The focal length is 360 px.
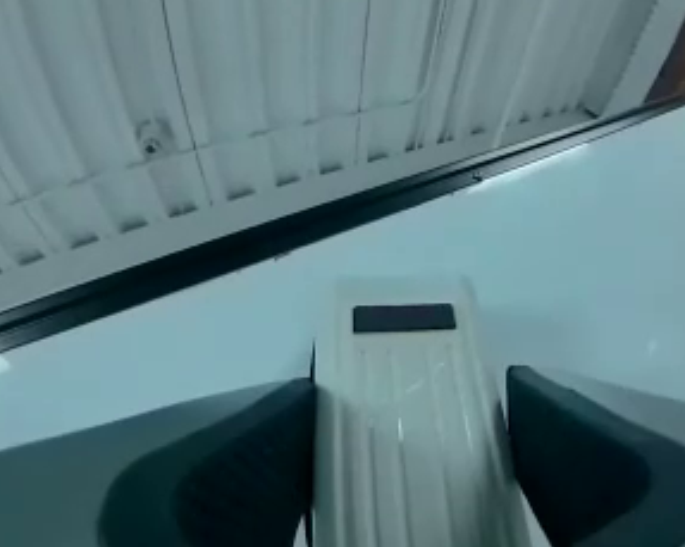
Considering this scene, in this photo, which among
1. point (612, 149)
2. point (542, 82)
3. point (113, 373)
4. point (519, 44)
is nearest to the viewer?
point (113, 373)

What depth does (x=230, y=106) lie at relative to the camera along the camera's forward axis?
122.7 cm

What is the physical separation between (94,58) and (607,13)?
106.37 inches

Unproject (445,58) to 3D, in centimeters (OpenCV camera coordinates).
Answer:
(45.2, -98.5, 141.2)

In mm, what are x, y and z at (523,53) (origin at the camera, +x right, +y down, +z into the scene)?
(969, -1185, 1554)

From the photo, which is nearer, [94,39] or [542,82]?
[94,39]

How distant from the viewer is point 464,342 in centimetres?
9.8

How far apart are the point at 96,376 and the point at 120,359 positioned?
0.011 metres

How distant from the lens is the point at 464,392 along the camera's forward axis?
92 millimetres

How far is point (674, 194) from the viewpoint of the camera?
0.182 metres

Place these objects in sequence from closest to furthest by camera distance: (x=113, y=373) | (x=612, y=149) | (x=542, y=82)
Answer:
1. (x=113, y=373)
2. (x=612, y=149)
3. (x=542, y=82)

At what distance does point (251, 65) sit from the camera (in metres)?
1.129

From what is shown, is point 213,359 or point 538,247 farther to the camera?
point 538,247

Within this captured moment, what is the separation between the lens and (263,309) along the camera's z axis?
14.3 centimetres

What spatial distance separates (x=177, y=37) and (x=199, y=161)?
495 millimetres

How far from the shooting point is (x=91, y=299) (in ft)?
0.465

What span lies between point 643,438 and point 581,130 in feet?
0.823

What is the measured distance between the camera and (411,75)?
1.425 meters

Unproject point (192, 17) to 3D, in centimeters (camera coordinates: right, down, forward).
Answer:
(-49.8, -75.6, 92.1)

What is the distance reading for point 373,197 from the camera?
0.577 ft

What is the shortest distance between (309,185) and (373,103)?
19.16 inches

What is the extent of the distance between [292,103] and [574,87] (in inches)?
81.30

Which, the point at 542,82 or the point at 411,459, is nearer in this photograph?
the point at 411,459
